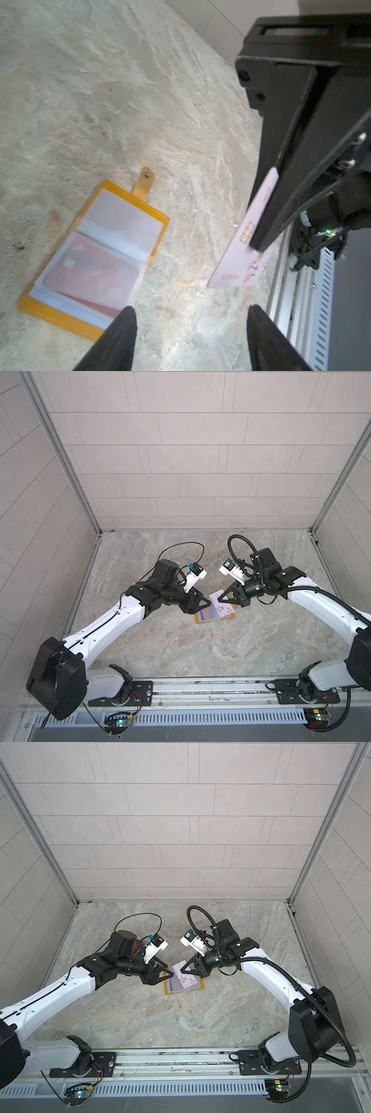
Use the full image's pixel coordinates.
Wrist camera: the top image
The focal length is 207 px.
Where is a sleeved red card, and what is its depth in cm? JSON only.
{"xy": [95, 273], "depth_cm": 23.6}
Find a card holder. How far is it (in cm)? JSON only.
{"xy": [51, 313], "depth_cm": 21.1}
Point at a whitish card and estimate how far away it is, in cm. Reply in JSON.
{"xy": [238, 260], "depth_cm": 9.9}
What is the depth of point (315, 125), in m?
0.09
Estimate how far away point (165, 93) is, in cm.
41.1
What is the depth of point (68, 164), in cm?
27.8
